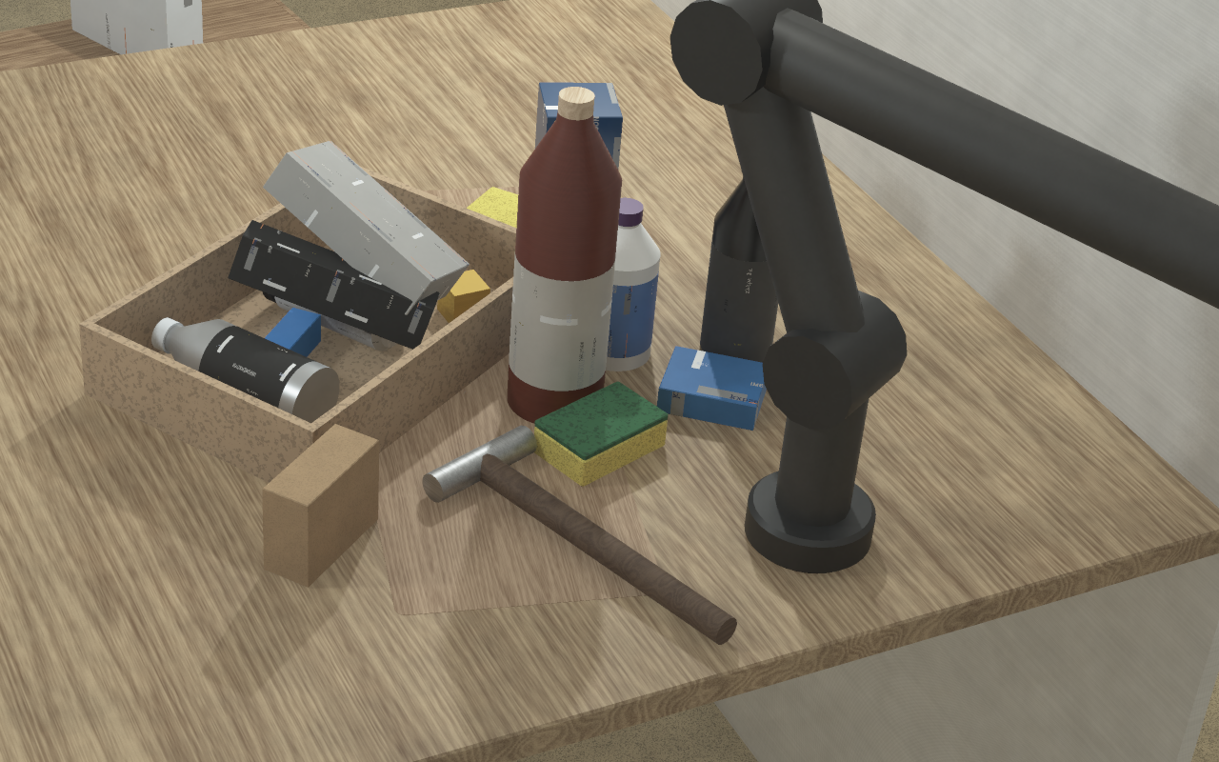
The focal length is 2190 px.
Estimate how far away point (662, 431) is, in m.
1.94
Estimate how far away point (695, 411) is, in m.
1.99
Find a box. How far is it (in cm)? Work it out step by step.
Location: (364, 222)
Edge pixels: (285, 154), (445, 295)
Apparent size = sqrt((445 - 285)^2 + (295 - 154)^2) = 213 px
Real size ≈ 19.1 cm
Distance = focal length * real size / apparent size = 2190 * 19.1 / 213 = 196.4 cm
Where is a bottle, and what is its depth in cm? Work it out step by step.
Location: (251, 365)
Edge pixels: (235, 388), (259, 336)
Apparent size = sqrt((259 - 235)^2 + (388 - 336)^2) = 57 px
Real size ≈ 5.1 cm
Distance = focal length * real size / apparent size = 2190 * 5.1 / 57 = 195.9 cm
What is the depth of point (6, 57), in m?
2.93
